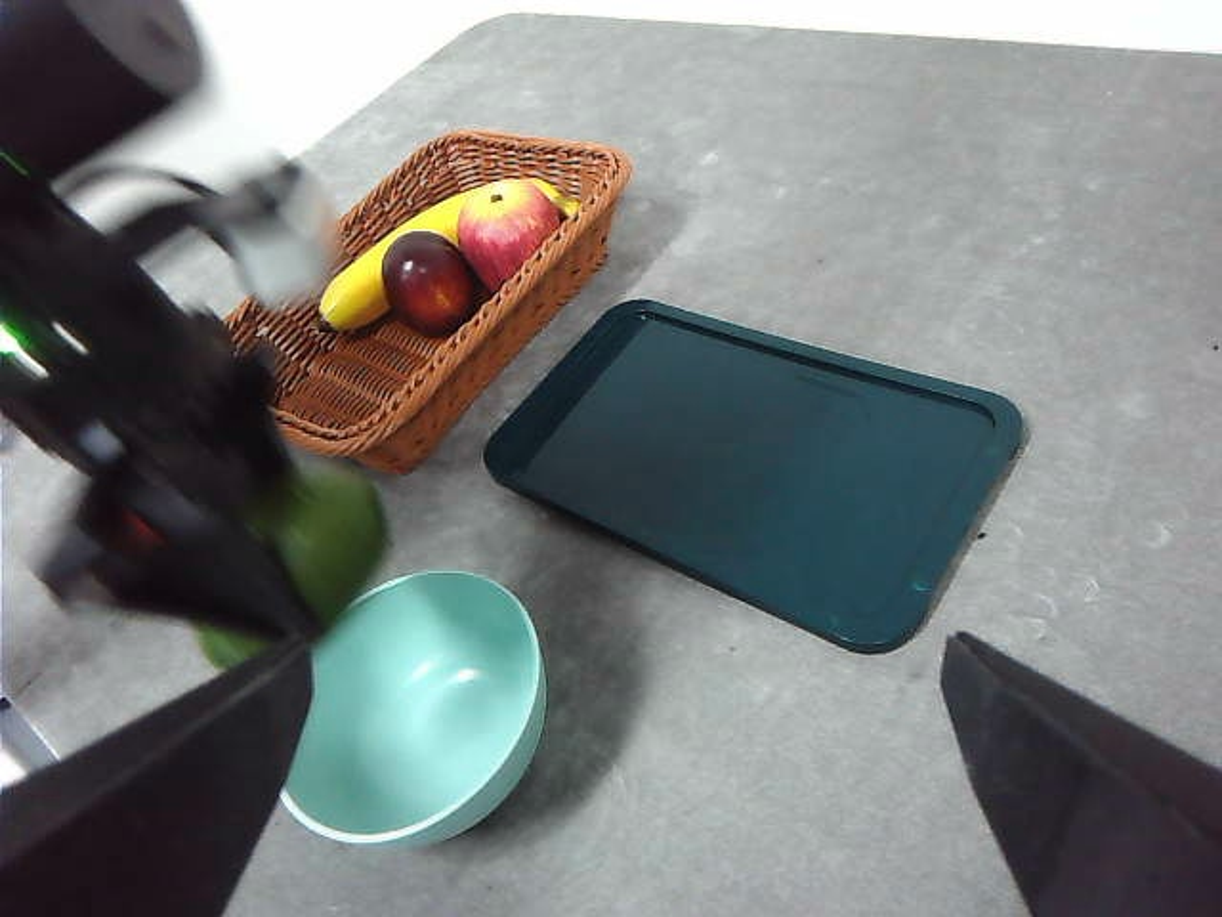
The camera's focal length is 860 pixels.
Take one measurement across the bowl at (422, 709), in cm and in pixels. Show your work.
True size ≈ 11.6 cm
Edges: (392, 845), (456, 571)
Apparent size = √((456 − 392)² + (845 − 571)²) = 281 px
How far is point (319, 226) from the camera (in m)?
0.29
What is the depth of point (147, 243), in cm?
26.9
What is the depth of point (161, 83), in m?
0.22
